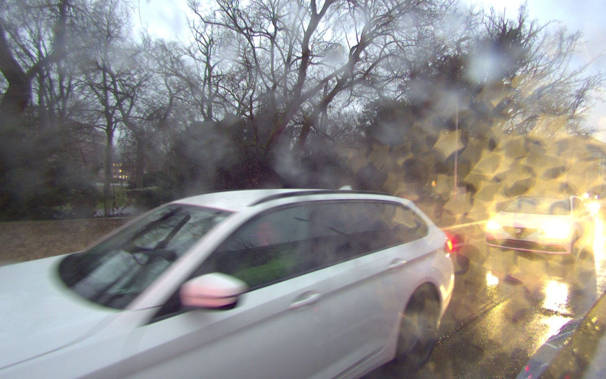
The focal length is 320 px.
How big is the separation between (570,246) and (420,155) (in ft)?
27.0

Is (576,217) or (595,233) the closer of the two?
(576,217)

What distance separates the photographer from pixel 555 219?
7.16 m

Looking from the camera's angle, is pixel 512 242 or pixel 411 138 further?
pixel 411 138

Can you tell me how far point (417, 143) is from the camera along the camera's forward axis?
15879 millimetres

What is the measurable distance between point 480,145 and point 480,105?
226 centimetres

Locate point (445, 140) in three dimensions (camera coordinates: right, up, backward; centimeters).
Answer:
(926, 306, -2066)

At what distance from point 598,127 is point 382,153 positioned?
4798 cm

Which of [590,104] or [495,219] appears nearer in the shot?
[495,219]

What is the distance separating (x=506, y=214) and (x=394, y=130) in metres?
7.74

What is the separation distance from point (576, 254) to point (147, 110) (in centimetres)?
2042

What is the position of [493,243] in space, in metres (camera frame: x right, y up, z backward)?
(4.61, -1.26, -7.74)

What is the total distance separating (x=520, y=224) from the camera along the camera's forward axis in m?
7.36

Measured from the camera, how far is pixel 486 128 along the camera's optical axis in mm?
19200

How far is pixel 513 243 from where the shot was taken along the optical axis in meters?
7.34

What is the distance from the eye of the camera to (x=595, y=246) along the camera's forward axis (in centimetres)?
856

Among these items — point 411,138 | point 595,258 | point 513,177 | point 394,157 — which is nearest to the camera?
point 595,258

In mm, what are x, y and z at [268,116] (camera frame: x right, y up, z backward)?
(-1184, 2388, -10725)

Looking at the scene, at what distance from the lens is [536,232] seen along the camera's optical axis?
23.3ft

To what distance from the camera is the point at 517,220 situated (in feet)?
24.7

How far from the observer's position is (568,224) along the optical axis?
6.97m

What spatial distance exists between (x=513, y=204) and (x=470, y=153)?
12.8m

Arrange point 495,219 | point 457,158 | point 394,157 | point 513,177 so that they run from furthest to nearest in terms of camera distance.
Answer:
point 513,177 > point 457,158 > point 394,157 > point 495,219
